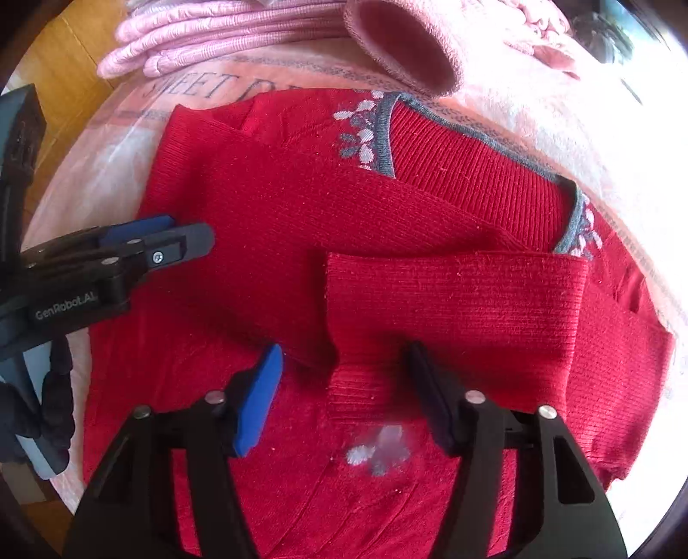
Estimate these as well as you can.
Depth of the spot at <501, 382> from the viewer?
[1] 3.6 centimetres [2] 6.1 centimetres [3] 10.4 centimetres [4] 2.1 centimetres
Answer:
3
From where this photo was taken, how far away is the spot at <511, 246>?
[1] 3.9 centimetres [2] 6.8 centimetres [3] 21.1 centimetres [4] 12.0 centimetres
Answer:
4
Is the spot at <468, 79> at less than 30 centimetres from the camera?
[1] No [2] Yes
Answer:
2
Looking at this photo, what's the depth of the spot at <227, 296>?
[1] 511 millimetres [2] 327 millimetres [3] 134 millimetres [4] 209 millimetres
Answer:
3
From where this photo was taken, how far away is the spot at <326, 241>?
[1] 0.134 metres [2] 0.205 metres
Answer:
1
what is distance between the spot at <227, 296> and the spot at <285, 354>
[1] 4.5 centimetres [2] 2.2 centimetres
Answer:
1
